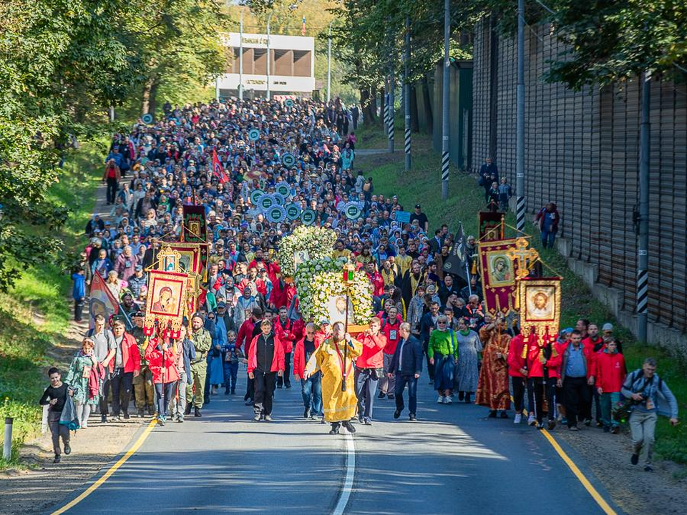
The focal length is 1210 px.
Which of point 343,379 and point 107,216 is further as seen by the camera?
point 107,216

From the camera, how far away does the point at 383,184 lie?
52719 mm

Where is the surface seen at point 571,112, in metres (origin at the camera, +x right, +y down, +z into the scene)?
(6.42, -4.08, 34.03)

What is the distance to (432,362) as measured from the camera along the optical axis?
74.7ft

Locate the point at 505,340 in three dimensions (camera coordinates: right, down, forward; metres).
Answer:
(2.88, 1.47, 21.44)

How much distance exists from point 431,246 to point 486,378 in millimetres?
10832

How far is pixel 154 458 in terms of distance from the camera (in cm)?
1789

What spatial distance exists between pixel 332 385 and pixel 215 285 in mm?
8313

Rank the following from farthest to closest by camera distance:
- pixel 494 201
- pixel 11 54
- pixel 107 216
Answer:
pixel 107 216
pixel 494 201
pixel 11 54

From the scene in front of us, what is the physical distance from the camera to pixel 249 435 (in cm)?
1941

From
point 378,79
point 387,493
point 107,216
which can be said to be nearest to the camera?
point 387,493

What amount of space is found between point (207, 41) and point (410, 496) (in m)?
44.3

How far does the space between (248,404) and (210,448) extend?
4.14 m

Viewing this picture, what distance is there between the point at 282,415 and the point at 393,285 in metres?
7.81

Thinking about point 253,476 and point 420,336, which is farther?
point 420,336

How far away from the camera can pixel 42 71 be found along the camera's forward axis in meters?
24.1

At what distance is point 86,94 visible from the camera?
30344mm

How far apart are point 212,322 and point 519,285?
6098 mm

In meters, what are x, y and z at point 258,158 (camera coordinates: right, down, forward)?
(-3.38, -3.95, 48.06)

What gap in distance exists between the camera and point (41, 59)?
928 inches

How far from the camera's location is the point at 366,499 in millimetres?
15047

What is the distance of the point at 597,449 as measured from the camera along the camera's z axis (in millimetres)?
18531

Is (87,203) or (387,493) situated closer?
(387,493)
